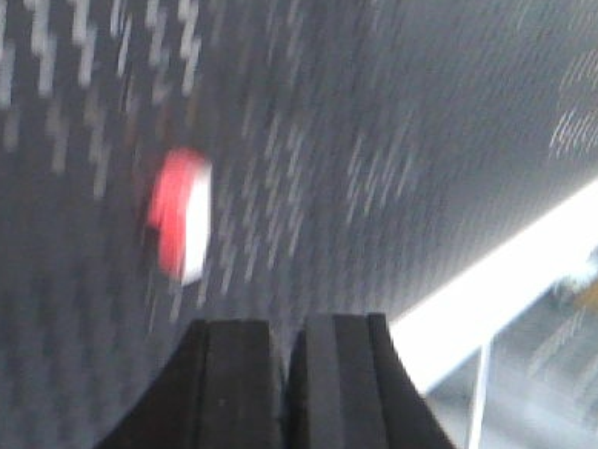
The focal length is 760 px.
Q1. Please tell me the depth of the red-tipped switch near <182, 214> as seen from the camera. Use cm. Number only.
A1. 31.7

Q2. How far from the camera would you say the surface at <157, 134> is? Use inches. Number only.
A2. 12.3

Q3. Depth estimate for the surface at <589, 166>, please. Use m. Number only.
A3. 0.694

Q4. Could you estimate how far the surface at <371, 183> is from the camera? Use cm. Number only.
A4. 44.3

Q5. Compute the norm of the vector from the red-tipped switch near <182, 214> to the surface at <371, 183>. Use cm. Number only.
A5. 15.6

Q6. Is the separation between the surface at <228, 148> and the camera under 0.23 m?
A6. no

